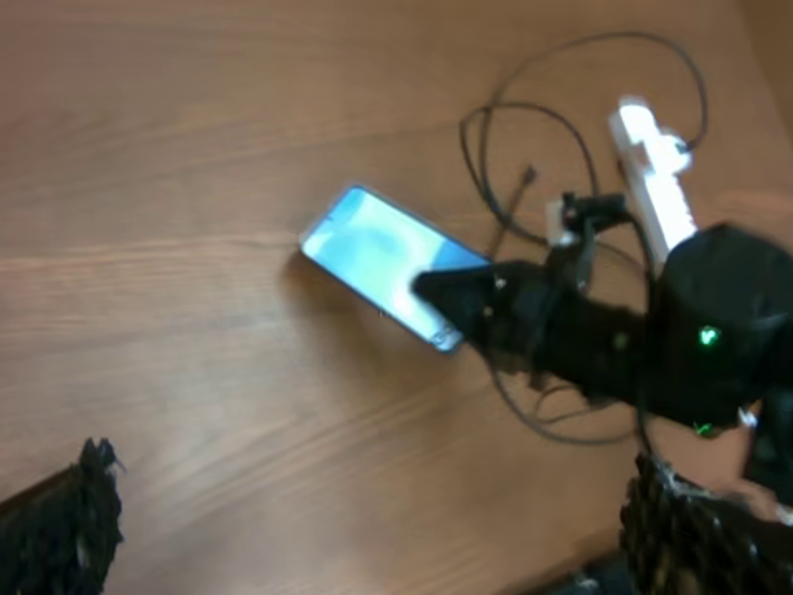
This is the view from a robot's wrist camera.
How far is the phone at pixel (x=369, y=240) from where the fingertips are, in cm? 33.7 cm
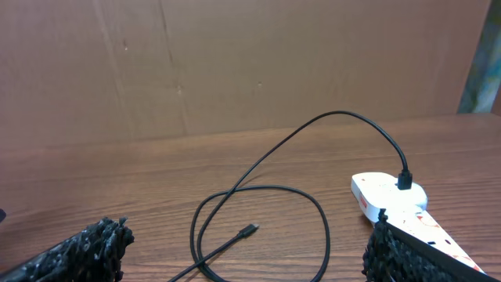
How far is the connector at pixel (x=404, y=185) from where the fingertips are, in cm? 26.8 cm
